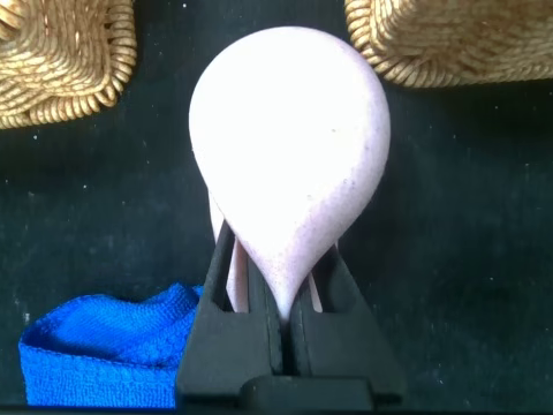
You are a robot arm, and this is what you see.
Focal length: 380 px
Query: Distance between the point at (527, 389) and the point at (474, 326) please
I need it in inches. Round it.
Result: 1 in.
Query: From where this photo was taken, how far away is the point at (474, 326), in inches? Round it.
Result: 6 in.
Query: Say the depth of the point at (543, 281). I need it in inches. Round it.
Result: 6 in.
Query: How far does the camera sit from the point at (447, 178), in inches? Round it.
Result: 5 in.
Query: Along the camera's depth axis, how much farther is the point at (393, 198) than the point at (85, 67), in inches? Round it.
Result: 1 in.
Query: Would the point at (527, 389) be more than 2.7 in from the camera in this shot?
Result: Yes.
